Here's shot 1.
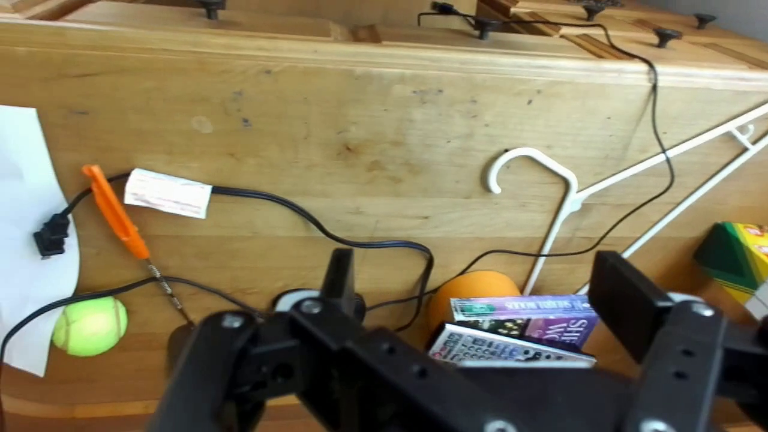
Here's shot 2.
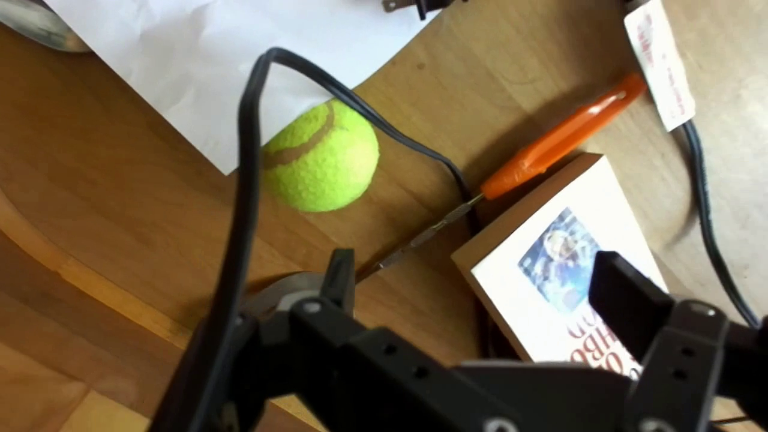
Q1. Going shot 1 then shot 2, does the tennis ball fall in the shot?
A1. No

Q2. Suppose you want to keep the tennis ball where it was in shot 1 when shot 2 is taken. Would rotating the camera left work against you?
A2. Yes

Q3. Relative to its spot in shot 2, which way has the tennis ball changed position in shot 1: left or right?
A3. Left

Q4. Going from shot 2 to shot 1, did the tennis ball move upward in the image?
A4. No

